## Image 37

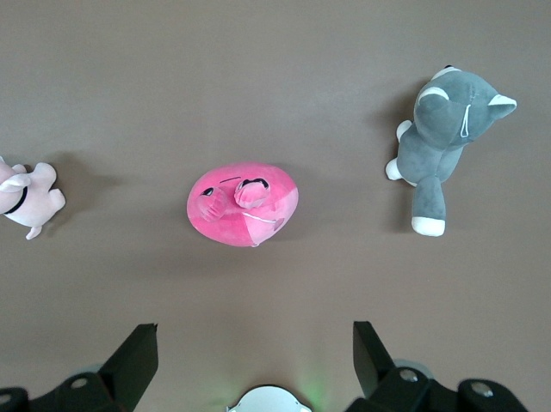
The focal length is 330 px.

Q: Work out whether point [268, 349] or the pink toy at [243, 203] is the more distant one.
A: point [268, 349]
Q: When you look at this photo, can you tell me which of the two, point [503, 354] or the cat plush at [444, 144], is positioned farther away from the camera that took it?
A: point [503, 354]
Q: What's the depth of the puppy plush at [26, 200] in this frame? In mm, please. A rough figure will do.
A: about 584mm
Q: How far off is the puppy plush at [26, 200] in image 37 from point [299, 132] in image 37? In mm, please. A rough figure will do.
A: about 505mm
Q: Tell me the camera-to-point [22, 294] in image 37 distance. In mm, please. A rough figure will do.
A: about 704mm
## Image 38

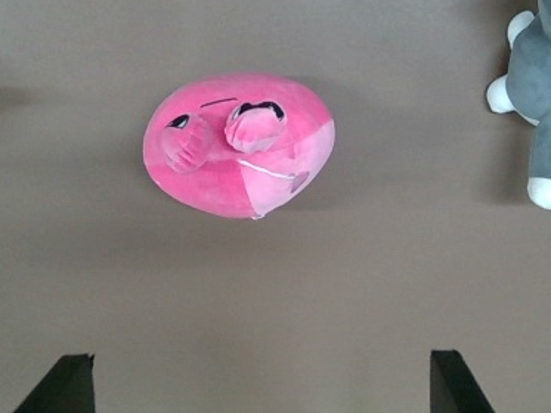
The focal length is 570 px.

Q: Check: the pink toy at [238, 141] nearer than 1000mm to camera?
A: yes
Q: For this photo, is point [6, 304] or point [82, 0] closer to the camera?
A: point [82, 0]
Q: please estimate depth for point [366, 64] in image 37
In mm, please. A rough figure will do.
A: about 604mm
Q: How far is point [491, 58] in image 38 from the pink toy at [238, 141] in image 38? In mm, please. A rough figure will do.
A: about 324mm
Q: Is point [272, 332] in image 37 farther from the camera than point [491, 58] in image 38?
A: yes
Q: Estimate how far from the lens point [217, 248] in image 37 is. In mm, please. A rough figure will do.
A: about 676mm
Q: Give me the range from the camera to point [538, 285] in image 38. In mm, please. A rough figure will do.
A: about 678mm
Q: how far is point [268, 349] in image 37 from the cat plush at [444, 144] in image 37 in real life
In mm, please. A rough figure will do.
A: about 532mm
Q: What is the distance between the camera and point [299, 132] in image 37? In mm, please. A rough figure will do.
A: about 630mm
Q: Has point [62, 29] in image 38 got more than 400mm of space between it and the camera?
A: yes
